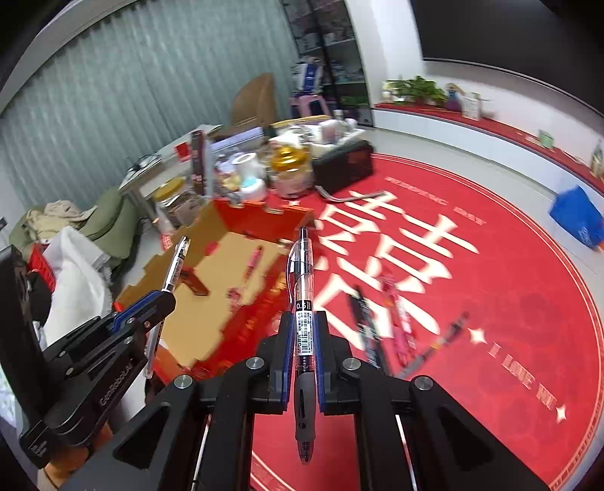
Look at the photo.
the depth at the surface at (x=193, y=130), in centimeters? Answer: Roughly 179.7 cm.
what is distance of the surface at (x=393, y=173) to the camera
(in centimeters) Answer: Approximately 51.1 cm.
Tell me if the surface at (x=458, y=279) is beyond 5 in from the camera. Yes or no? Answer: Yes
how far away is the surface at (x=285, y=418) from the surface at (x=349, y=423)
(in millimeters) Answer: Looks like 72 mm.
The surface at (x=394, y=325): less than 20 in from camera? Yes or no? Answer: Yes
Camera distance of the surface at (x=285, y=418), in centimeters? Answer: Estimated at 22.0 cm.
